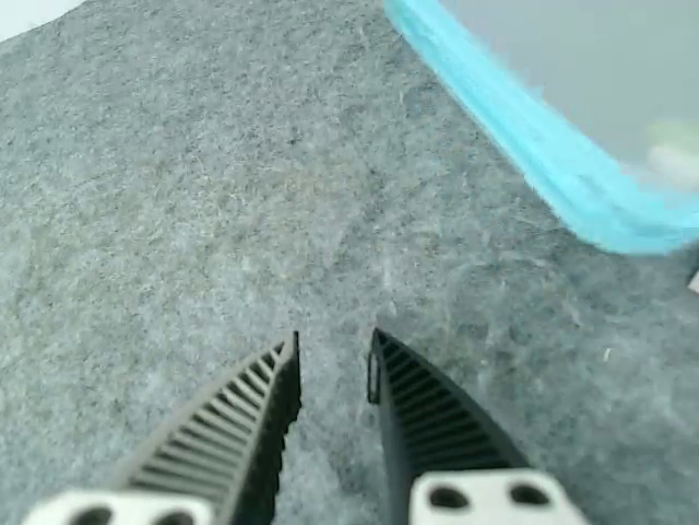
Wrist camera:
<question>How far off is the spot at (335, 375) from whoever took this picture? Use centimetres. Roughly is fine. Answer in a sentence.</question>
<answer>From where the picture was taken, the spot at (335, 375) is about 19 cm away.</answer>
<question>How far off is the spot at (256, 118) from whoever took this picture? Use centimetres. Roughly is fine. Answer in a sentence.</question>
<answer>From where the picture was taken, the spot at (256, 118) is about 28 cm away.</answer>
<question>How far off is the spot at (26, 184) from whoever took this picture? Use centimetres. Roughly is fine. Answer in a sentence.</question>
<answer>From where the picture was taken, the spot at (26, 184) is about 32 cm away.</answer>
<question>How far off is the spot at (356, 18) from whoever took this picture? Use centimetres. Roughly is fine. Answer in a sentence.</question>
<answer>From where the picture was taken, the spot at (356, 18) is about 30 cm away.</answer>
